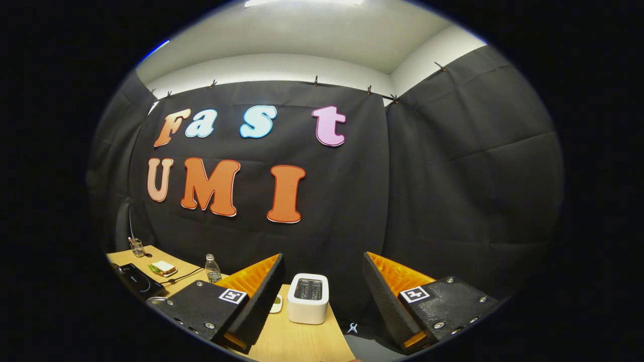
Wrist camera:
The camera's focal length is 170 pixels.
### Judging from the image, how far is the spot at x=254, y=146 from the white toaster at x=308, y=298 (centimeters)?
74.5 cm

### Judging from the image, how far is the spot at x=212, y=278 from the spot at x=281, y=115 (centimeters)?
90.7 cm

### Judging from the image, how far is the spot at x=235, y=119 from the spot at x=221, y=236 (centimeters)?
70.5 cm

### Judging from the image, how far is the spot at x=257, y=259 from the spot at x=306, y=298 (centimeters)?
45.3 cm

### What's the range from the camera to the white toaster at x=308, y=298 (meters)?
0.362 m

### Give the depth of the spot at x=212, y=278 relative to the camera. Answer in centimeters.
39.9 cm

